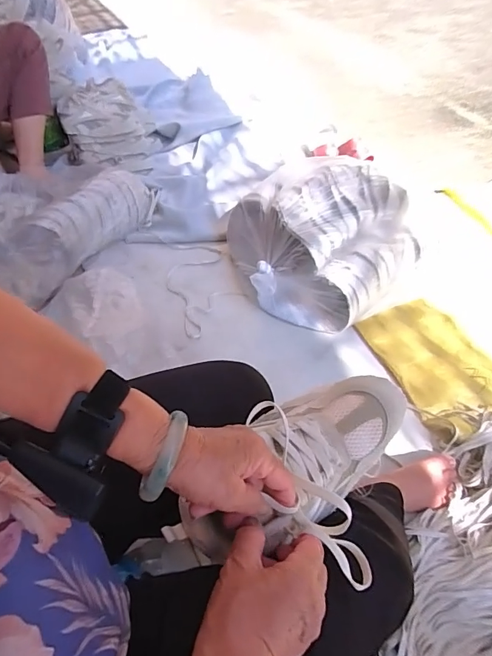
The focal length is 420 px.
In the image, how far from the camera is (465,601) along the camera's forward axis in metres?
0.63

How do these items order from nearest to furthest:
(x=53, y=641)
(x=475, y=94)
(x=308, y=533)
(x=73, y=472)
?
(x=53, y=641), (x=73, y=472), (x=308, y=533), (x=475, y=94)

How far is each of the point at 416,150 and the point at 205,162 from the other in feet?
2.48

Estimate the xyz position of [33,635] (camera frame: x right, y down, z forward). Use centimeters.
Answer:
(-12.0, 17.3, 22.5)

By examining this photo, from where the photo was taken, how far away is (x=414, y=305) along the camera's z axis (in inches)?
40.32

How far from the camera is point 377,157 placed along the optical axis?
58.07 inches

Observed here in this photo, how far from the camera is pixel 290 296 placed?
988 mm

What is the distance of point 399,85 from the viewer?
5.923ft

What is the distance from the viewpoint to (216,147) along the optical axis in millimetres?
1438

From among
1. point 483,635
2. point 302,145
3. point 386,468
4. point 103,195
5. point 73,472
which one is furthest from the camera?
point 302,145

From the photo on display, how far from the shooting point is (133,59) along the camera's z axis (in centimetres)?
187.4

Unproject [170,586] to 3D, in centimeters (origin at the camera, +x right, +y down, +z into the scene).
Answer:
(-6.7, 22.8, 36.1)

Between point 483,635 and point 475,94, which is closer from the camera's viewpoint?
point 483,635

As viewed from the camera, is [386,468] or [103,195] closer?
[386,468]

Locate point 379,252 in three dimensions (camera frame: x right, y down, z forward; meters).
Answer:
(0.292, -0.165, 0.956)

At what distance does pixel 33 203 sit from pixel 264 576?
1.12m

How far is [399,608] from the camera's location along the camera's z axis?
36.6cm

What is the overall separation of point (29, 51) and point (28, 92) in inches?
3.67

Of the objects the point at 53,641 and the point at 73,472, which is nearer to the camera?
the point at 53,641

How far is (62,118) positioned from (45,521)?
1258 millimetres

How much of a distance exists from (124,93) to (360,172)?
2.631 ft

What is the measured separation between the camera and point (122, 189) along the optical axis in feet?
3.65

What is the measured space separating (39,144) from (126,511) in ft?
3.64
